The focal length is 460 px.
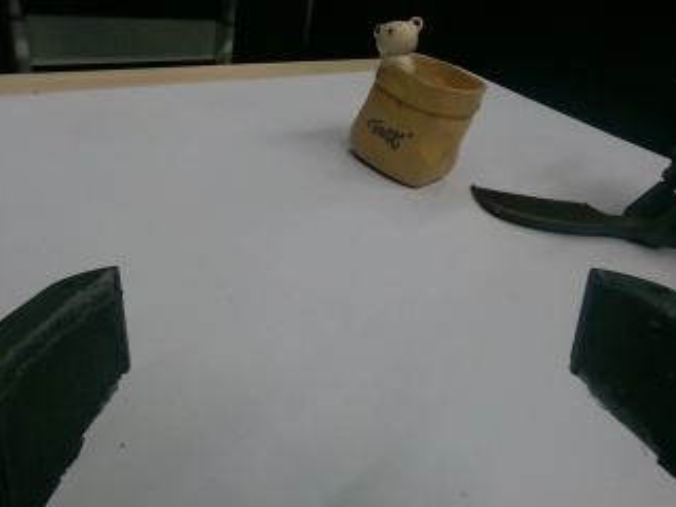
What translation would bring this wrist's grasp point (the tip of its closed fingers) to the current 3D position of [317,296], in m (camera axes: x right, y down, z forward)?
(-0.013, 0.015, 0.122)

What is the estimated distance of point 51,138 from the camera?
29.2cm

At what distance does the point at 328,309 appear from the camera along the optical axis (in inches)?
9.09

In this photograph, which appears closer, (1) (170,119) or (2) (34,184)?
(2) (34,184)

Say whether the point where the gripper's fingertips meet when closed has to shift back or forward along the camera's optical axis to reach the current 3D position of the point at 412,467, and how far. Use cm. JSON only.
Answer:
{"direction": "forward", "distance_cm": 6.1}

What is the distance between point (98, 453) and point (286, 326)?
93mm

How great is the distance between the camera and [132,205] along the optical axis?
0.257 metres

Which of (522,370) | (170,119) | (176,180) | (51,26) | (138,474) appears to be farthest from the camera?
(51,26)

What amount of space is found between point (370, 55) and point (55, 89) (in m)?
1.477

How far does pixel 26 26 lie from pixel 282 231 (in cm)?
154.2

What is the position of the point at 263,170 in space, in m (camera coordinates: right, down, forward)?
(-0.054, -0.060, 0.326)

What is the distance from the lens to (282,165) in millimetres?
336

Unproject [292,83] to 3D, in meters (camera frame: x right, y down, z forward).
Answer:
(-0.049, -0.182, 0.488)

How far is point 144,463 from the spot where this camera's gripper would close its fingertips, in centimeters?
10.0

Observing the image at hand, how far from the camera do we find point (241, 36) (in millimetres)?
2194

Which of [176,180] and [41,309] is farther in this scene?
[176,180]

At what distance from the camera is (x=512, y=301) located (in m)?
0.274

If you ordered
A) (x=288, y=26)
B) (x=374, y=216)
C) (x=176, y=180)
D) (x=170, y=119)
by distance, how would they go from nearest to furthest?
1. (x=176, y=180)
2. (x=374, y=216)
3. (x=170, y=119)
4. (x=288, y=26)

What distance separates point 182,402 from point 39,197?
0.156 metres

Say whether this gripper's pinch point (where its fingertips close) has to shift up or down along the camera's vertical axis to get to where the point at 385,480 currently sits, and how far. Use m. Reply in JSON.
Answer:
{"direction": "down", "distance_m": 0.076}

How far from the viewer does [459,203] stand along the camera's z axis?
1.170 ft

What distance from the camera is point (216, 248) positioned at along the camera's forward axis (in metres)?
0.246

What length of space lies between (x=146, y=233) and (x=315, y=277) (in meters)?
0.095

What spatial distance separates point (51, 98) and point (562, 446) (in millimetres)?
397

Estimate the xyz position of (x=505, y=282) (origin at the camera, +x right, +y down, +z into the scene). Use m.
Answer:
(0.103, 0.018, 0.289)

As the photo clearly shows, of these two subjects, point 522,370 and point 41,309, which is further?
point 522,370

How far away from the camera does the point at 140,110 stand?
13.92 inches
